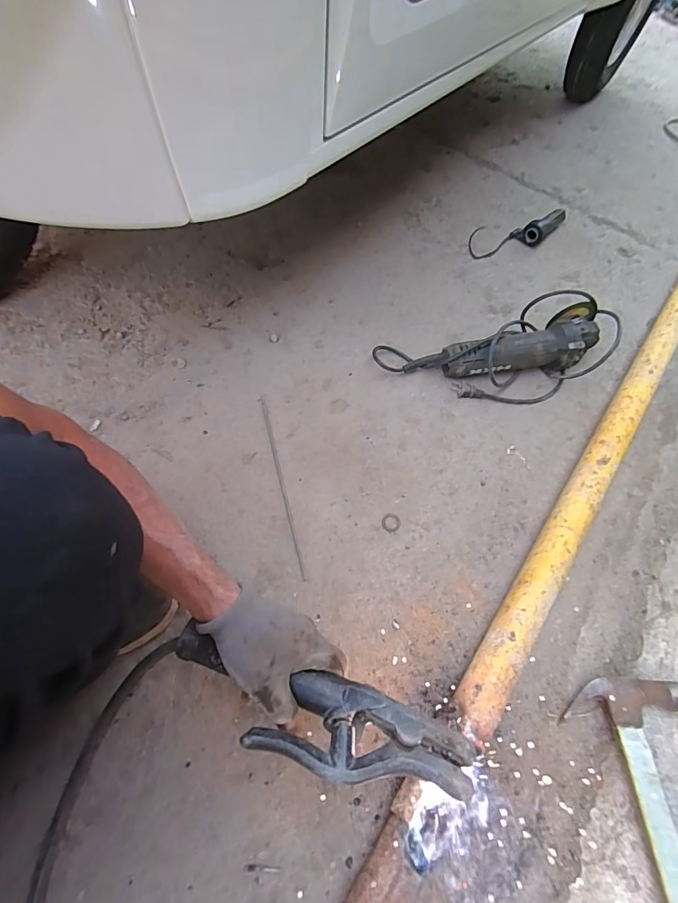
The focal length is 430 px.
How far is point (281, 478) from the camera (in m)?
0.62
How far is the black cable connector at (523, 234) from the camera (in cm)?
94.4
